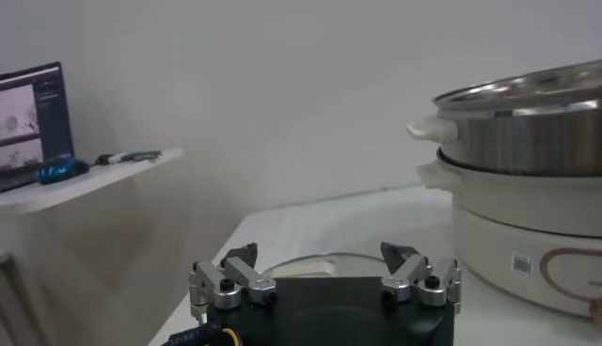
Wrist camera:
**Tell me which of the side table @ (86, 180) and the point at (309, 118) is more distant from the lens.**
the point at (309, 118)

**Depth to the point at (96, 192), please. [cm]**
approximately 86.5 centimeters

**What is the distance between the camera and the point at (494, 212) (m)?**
approximately 0.323 meters

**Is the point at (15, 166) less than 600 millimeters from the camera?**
nope

